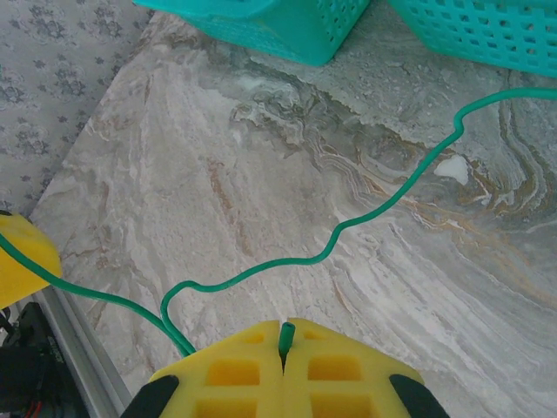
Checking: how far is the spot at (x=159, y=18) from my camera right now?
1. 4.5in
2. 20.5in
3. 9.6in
2. 20.5in

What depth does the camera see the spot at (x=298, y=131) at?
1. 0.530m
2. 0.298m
2. 0.298m

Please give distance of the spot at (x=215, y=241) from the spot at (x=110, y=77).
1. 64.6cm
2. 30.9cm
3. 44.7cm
3. 44.7cm

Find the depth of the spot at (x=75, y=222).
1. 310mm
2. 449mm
2. 449mm

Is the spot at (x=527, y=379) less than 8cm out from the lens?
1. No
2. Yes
1. No

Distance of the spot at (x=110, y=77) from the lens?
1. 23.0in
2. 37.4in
1. 23.0in

